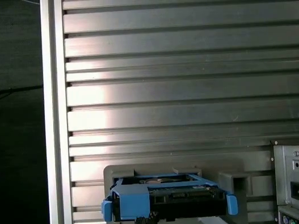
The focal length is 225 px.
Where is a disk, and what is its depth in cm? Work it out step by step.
Position in the image: (183, 200)
Edge pixels: (104, 199), (234, 196)
Span in the image = sqrt((234 - 104)^2 + (199 - 196)^2) = 130 px
Physical span ≈ 11.2 cm
Depth = focal length * physical span / span in the image = 225 * 11.2 / 130 = 19.4 cm
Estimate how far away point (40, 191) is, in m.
1.13
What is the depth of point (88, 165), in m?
0.35
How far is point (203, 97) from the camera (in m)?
0.35
